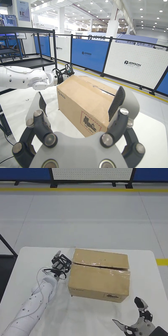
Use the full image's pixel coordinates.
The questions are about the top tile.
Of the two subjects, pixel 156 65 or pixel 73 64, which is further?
pixel 73 64

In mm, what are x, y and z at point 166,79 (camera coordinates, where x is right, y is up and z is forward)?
(2028, 100, 1777)

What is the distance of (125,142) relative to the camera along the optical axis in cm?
34.3

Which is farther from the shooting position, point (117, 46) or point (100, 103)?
point (117, 46)

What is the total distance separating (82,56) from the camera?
2.902 meters

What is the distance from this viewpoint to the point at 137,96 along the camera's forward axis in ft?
5.892

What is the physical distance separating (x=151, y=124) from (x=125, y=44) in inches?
85.82

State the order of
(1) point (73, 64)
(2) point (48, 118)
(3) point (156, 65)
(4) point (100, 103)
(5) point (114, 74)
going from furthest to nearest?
(1) point (73, 64) > (5) point (114, 74) > (3) point (156, 65) > (2) point (48, 118) > (4) point (100, 103)

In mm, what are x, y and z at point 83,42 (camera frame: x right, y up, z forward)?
(-30, 1449, 2687)

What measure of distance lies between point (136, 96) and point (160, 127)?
1576 mm

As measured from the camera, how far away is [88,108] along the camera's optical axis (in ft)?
0.925

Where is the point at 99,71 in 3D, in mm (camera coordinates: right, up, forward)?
(537, 419, 2730)

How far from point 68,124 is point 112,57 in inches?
94.01

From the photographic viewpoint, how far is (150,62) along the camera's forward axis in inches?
73.17

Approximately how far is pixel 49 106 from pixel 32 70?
24.1 centimetres

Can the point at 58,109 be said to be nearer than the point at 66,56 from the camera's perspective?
Yes

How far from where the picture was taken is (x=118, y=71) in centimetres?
241.0

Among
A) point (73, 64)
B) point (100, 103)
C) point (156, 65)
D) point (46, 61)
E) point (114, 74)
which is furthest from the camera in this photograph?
point (73, 64)

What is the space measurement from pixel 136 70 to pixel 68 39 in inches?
103.87

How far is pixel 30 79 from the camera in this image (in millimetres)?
345

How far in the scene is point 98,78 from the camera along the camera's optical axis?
2418 mm

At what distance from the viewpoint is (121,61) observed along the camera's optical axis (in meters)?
2.248

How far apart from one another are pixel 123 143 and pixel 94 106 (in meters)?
0.239
